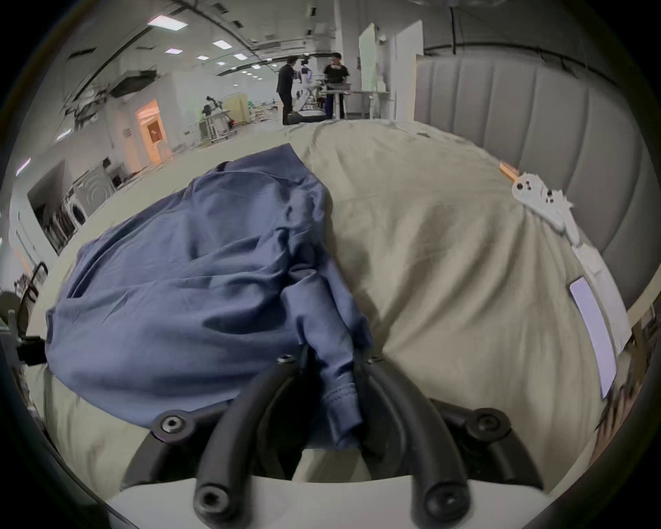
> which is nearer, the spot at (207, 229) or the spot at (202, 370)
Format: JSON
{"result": "spot at (202, 370)"}
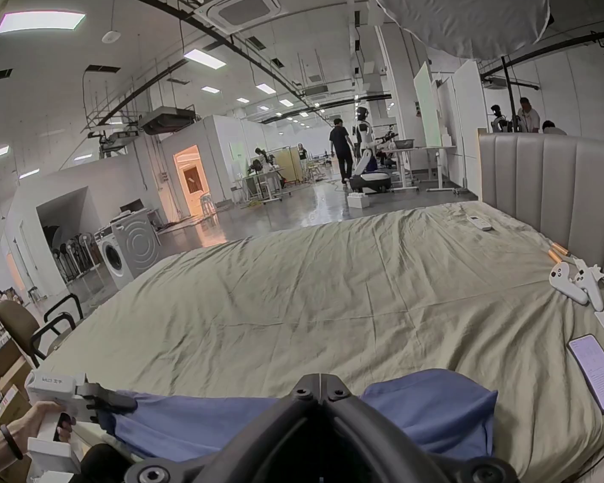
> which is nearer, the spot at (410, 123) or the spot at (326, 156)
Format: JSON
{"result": "spot at (410, 123)"}
